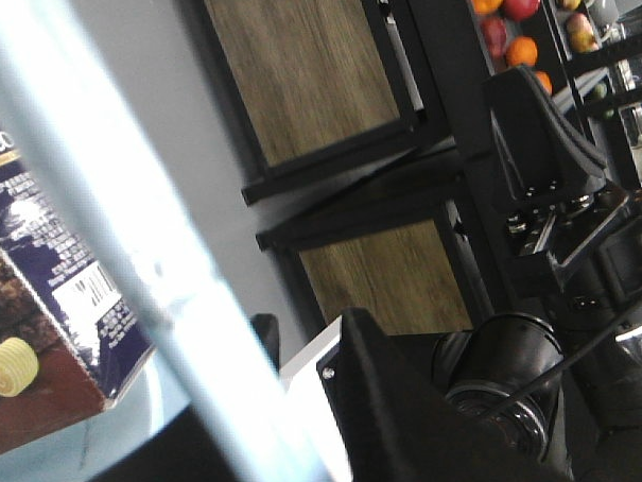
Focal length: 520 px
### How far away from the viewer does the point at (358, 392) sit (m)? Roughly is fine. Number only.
0.09

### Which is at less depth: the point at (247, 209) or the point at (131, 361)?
point at (131, 361)

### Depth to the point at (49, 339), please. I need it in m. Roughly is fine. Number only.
0.18

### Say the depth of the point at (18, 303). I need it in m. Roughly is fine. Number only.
0.17

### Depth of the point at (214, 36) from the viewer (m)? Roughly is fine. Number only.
1.30

